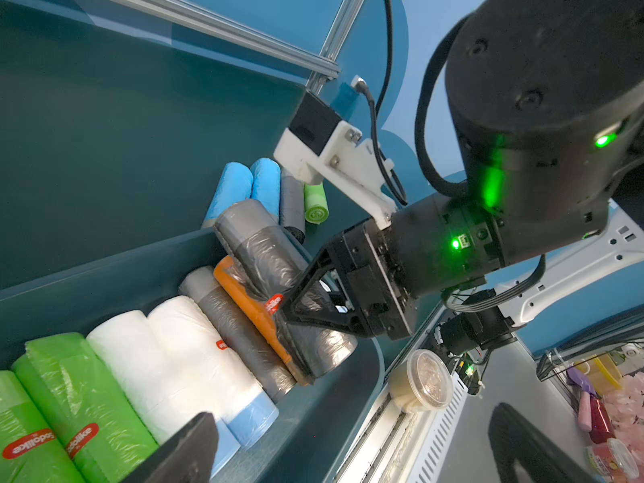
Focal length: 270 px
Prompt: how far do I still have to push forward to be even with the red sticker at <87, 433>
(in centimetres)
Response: 4.8 cm

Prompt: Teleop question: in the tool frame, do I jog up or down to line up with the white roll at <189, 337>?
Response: down

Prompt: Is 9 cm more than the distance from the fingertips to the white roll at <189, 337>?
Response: no

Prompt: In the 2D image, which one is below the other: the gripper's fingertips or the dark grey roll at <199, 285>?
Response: the gripper's fingertips

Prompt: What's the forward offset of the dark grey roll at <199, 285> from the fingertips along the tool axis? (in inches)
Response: 6.7 in

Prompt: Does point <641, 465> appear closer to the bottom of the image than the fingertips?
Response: yes

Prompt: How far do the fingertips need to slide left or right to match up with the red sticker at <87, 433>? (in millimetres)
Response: left: 173 mm

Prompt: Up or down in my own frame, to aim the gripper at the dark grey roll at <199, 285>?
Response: down

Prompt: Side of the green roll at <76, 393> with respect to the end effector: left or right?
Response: left

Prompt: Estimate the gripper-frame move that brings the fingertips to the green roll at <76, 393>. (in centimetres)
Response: left: 18.6 cm; down: 7.2 cm; forward: 6.3 cm

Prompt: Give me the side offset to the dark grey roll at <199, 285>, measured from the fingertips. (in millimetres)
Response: left: 151 mm

